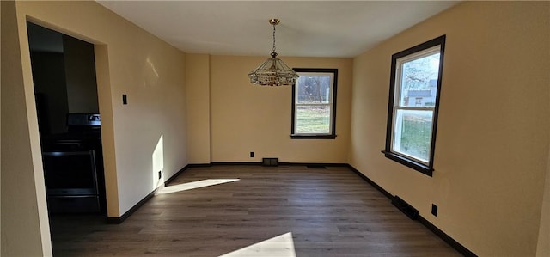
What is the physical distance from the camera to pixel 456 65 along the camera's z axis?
2.16 metres

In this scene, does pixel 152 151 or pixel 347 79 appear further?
pixel 347 79

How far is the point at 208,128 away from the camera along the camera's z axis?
190 inches

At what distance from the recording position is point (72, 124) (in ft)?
9.66

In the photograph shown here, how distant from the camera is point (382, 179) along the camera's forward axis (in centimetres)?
357

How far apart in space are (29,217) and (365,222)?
2.89m

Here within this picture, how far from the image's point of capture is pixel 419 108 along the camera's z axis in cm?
278

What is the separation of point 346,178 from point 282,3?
3.24 metres

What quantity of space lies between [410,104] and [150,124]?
3.53 metres

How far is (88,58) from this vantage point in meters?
2.99

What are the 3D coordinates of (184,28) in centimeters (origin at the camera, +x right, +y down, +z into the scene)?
(-118, -130, 297)

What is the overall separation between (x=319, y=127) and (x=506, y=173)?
3.41 meters

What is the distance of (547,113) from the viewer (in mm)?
1471

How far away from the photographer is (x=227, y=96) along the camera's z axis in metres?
4.84

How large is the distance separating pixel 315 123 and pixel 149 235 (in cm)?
363

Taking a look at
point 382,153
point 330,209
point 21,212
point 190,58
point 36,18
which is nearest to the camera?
point 21,212

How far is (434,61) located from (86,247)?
406 centimetres

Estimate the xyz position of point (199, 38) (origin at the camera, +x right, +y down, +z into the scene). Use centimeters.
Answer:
(-113, -135, 342)

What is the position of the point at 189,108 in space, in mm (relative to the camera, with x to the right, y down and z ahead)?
(-1770, -409, 4730)

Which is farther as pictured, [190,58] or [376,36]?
[190,58]

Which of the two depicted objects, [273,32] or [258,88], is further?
[258,88]

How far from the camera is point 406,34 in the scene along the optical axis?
2938 millimetres

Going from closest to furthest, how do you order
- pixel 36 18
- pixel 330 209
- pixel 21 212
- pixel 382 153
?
pixel 21 212, pixel 36 18, pixel 330 209, pixel 382 153
